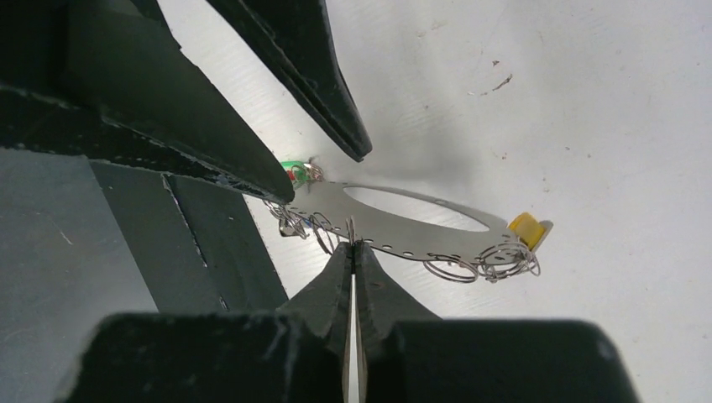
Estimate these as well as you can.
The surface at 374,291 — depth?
0.091 m
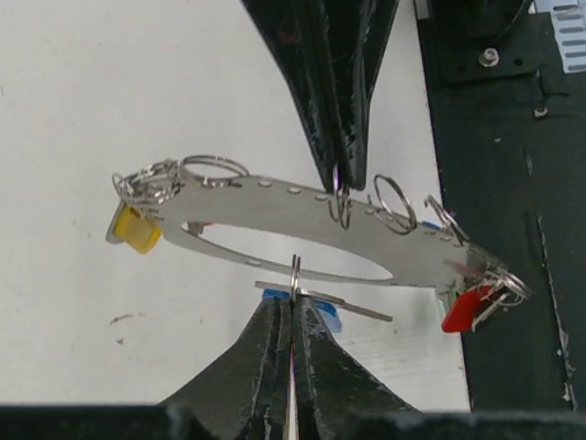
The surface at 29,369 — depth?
0.393 m
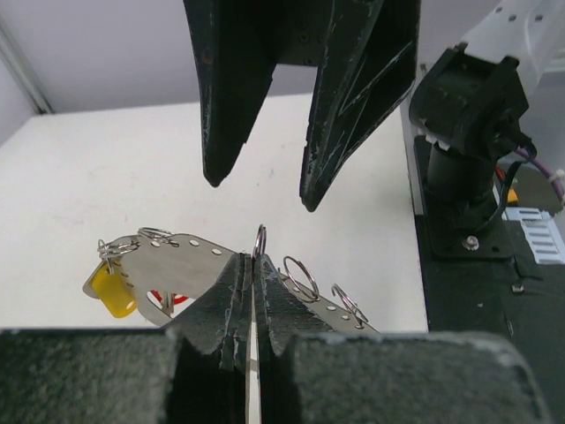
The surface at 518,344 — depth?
0.306 m
